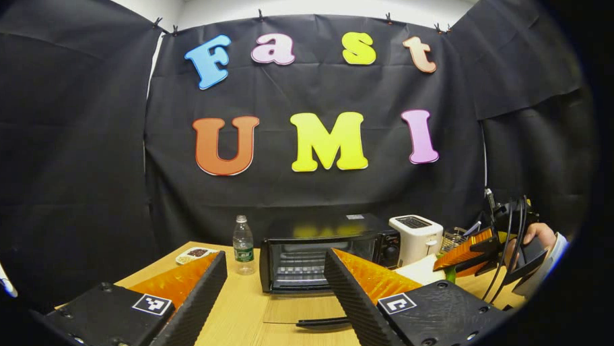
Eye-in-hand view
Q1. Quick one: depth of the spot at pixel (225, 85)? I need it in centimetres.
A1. about 92.9 centimeters

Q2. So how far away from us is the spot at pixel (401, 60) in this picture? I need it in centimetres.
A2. about 95.4 centimeters

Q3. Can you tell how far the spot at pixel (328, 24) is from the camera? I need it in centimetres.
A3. about 97.2 centimeters

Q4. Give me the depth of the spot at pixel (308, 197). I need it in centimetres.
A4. about 94.0 centimeters

